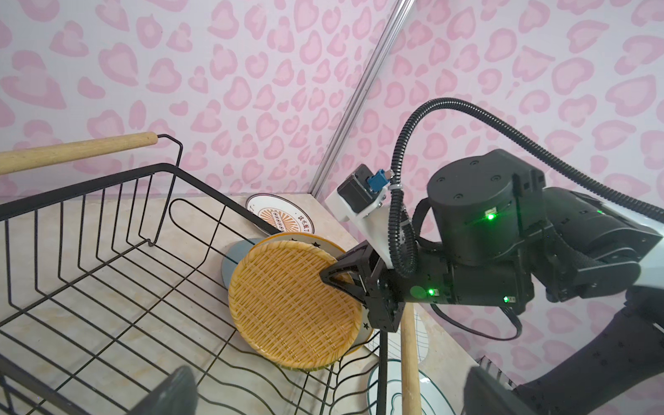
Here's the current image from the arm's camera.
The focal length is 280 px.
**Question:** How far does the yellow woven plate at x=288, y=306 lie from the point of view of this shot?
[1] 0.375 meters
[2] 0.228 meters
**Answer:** 1

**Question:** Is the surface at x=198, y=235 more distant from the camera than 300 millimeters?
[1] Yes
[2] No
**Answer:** 1

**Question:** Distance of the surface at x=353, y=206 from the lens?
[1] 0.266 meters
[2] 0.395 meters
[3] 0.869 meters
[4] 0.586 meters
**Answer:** 1

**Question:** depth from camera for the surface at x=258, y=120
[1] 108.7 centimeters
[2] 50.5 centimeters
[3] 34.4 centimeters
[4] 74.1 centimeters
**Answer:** 4

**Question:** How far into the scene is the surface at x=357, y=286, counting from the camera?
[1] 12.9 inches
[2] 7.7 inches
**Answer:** 1

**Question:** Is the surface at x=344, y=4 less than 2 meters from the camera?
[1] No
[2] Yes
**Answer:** 2

